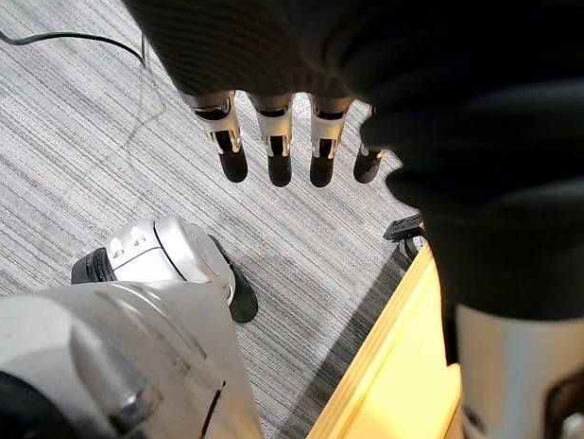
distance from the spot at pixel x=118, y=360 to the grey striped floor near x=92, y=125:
23 in
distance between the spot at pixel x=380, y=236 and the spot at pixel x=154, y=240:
21 in
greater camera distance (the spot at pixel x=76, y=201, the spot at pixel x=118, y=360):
The spot at pixel x=76, y=201
